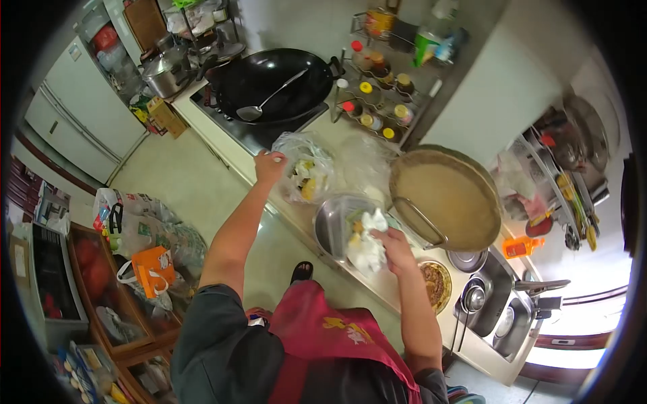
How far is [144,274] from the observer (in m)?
0.715

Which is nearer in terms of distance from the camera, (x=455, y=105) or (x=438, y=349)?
(x=438, y=349)

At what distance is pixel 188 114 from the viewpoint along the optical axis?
0.881 meters

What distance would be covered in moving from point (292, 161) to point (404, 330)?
63.0cm

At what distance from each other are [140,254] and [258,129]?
3.166 feet

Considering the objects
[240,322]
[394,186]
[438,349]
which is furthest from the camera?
[394,186]

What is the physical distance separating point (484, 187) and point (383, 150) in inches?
16.49

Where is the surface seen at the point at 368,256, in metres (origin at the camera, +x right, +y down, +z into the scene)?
(0.089, 0.100, 0.397)

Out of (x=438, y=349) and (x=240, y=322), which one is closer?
(x=240, y=322)

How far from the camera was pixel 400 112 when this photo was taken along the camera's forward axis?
0.491m

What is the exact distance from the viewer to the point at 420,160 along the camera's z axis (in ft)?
1.455

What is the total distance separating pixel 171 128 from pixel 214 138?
1400mm

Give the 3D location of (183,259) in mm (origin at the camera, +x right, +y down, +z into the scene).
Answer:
(-1003, 385, 1204)

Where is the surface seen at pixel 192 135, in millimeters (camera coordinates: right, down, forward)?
(-1261, -676, 1618)

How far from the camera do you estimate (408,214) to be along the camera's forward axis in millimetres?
641

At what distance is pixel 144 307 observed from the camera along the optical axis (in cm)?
74.6

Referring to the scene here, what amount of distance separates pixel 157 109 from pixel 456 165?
2166mm

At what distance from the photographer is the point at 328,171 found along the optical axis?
0.639 meters

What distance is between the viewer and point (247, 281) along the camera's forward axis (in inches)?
54.74

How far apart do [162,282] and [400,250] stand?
45.55 inches

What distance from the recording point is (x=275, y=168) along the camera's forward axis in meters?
0.572

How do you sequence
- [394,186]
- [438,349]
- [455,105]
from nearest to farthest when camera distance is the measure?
[438,349], [455,105], [394,186]
